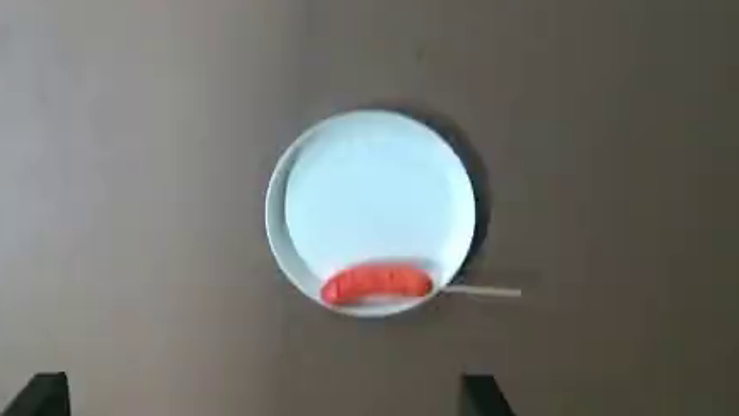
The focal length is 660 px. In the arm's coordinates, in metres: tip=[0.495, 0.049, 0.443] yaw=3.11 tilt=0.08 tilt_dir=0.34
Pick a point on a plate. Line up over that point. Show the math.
Plate: pixel (373, 200)
Spot straight below the gripper: (334, 139)
Gap right in the image ≈ 0.035 m
Gap up in the image ≈ -0.055 m
Image right, in the arm's axes = (cos(yaw), sin(yaw)) = (cos(3.11), sin(3.11)) = (-1.000, 0.032)
Image up, in the arm's axes = (-sin(yaw), cos(yaw)) = (-0.032, -1.000)
Move = gap right × image right + gap up × image up = 0.035 × (-1.000, 0.032) + (-0.055) × (-0.032, -1.000) = (-0.033, 0.056) m
Target = tip + move = (0.495, 0.049) + (-0.033, 0.056) = (0.462, 0.105) m
Distance to move = √((-0.033)² + 0.056²) = 0.065 m
Lined up to begin with (within 0.02 m)? 0.065 ≥ 0.02, so no
